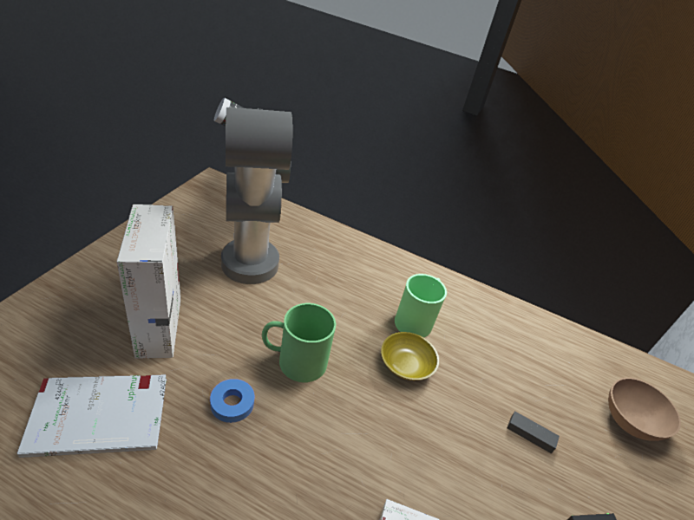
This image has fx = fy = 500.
Prompt: Between the bowl @ (409, 356) and the point at (49, 387), what's the distance?
Response: 624 mm

Prompt: At what distance from the camera does the box @ (150, 280) appear?
Response: 766 mm

Prompt: Please tell me the depth of the mug @ (418, 310) as seen from the camera.
Response: 972 mm

Prompt: Need depth of the point at (587, 370) from the camera.
Response: 1033 mm

Prompt: Along the viewing direction, how far away is the point at (49, 387)?
Response: 804 mm

Prompt: Range to the bowl @ (409, 356)?
Response: 980 mm

